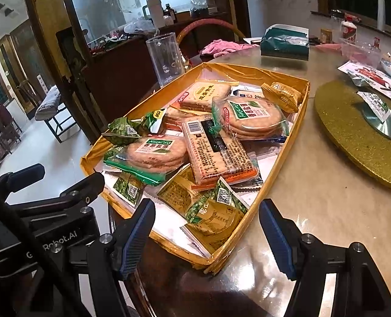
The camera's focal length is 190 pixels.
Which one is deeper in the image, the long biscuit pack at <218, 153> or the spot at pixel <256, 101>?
From the camera's viewpoint, the farther of the spot at pixel <256, 101> and the long biscuit pack at <218, 153> is the spot at pixel <256, 101>.

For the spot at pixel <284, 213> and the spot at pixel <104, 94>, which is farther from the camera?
Of the pair the spot at pixel <284, 213> and the spot at pixel <104, 94>, the one farther out is the spot at pixel <104, 94>.

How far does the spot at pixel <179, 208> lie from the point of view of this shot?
From where the picture was taken, the spot at pixel <179, 208> is about 18.4 centimetres away.

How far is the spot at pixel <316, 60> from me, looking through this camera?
The range from the camera to the spot at pixel <316, 60> is 45.3 centimetres.

